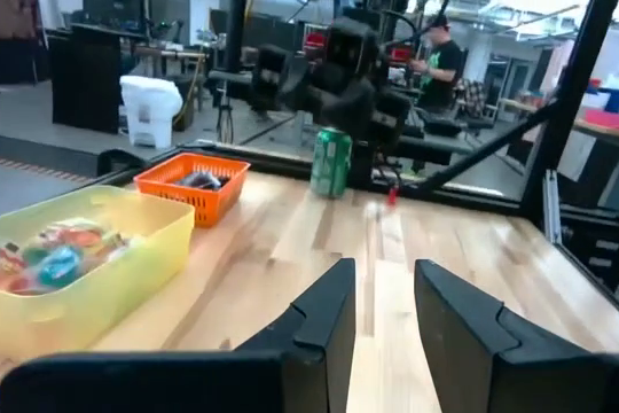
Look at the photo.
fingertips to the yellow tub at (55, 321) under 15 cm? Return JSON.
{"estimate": false}

